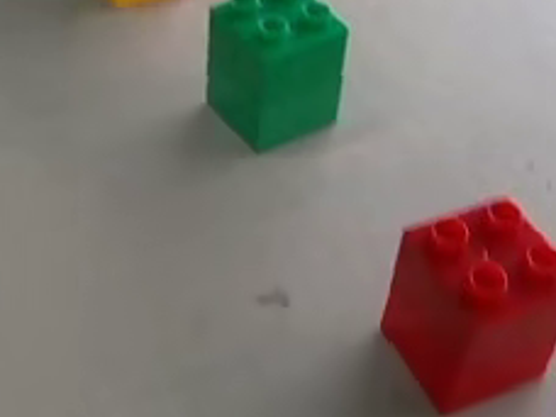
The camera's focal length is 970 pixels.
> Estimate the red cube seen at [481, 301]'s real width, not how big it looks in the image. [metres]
0.045 meters
